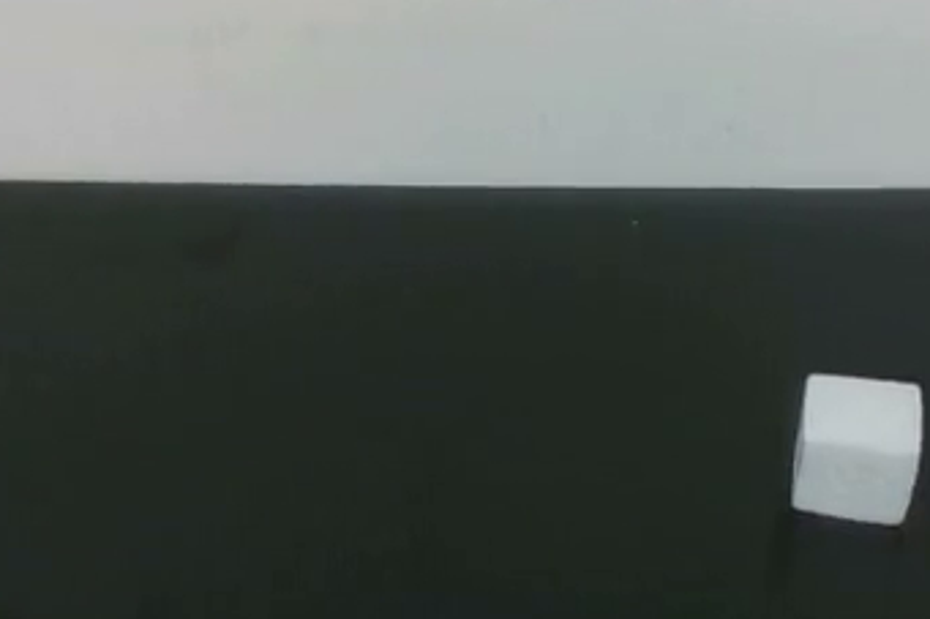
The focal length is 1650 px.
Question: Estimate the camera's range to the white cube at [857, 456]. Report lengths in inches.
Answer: 18.3 in

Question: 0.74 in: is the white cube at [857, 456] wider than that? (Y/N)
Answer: Y

